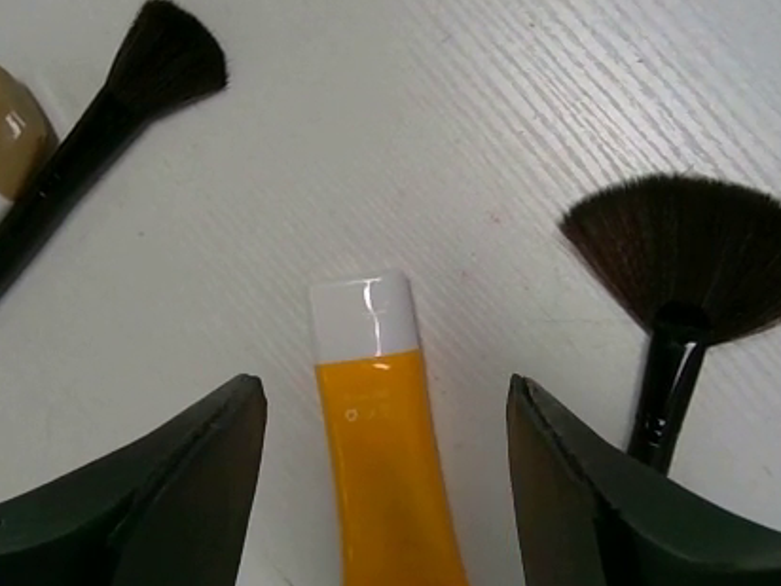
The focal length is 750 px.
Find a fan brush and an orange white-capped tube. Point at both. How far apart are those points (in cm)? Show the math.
Fan brush: at (708, 260), depth ≈ 21.9 cm
Orange white-capped tube: at (404, 569), depth ≈ 24.5 cm
Difference in the image plane ≈ 13.5 cm
Depth difference = 24.5 - 21.9 = 2.6 cm
Straight-line distance = √(difference in the image plane² + depth difference²) = √(13.5² + 2.6²) = 13.7 cm
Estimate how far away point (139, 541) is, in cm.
8.4
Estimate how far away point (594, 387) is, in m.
0.24
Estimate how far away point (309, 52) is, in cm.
26.0
